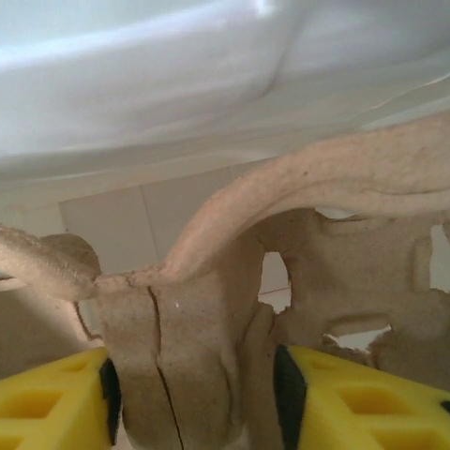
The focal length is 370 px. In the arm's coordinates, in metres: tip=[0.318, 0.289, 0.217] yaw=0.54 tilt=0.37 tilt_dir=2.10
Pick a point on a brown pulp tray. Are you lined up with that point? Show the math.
Brown pulp tray: at (178, 328)
Going straight down, the gripper lands at: (198, 365)
Gap right in the picture ~ -0.004 m
Gap up in the picture ~ 0.015 m
Picture right, in the arm's axes = (cos(yaw), sin(yaw)) = (cos(0.54), sin(0.54)) = (0.858, 0.514)
Picture up, in the arm's axes = (-sin(yaw), cos(yaw)) = (-0.514, 0.858)
Move = gap right * picture right + gap up * picture up = -0.004 * (0.858, 0.514) + 0.015 * (-0.514, 0.858) = (-0.011, 0.011) m
Goal = tip + move = (0.318, 0.289) + (-0.011, 0.011) = (0.307, 0.300) m
Length of the move = sqrt((-0.011)**2 + 0.011**2) = 0.016 m
Lined up (within 0.02 m)? 0.016 < 0.02, so yes
